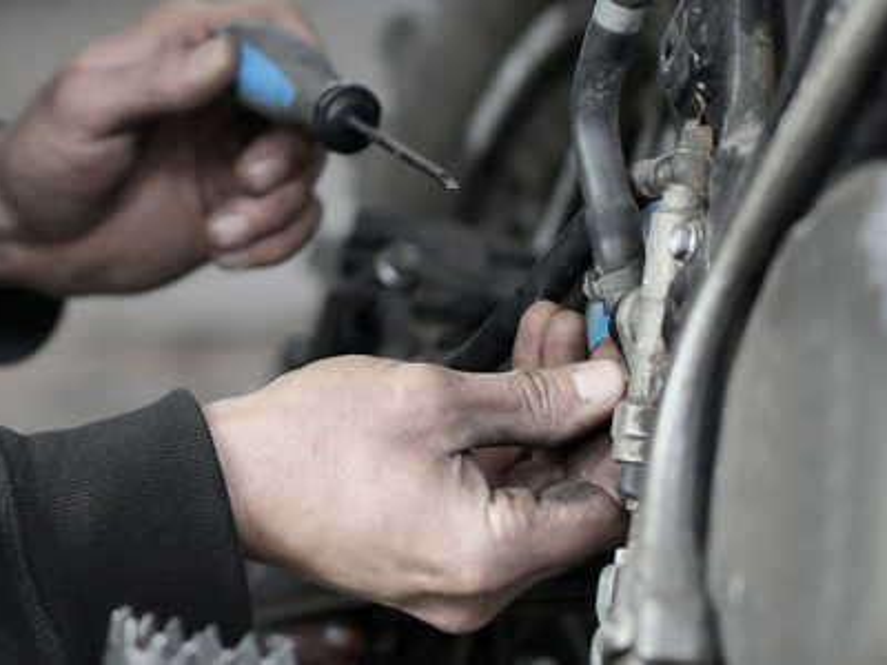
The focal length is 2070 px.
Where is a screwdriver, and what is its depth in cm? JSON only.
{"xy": [313, 96], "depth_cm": 83.6}
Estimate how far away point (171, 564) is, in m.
0.64
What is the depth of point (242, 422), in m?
0.65
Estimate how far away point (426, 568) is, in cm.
64.8
